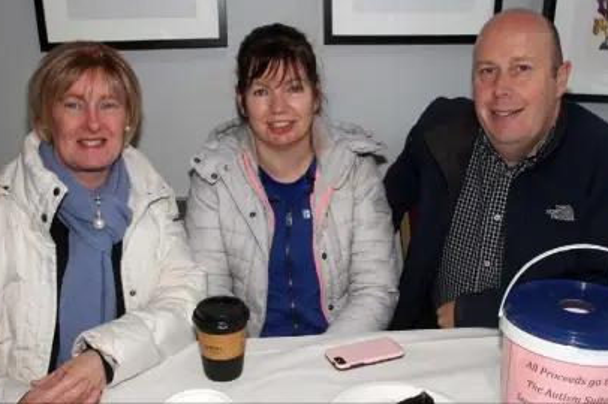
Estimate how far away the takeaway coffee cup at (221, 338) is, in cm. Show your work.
Opposite edges: (221, 295), (221, 382)
Actual span parallel to the image plane ≈ 14.2 cm
Span in the image = 382 − 295 = 87 px
Focal length ≈ 630 px
Depth = focal length × actual span / span in the image = 630 × 14.2 / 87 = 102.8 cm
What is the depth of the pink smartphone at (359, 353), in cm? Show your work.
Opposite edges: (328, 360), (400, 345)
Actual span parallel to the image plane ≈ 12.9 cm
Span in the image = √((400 − 328)² + (360 − 345)²) = 74 px
Depth = focal length × actual span / span in the image = 630 × 12.9 / 74 = 109.8 cm
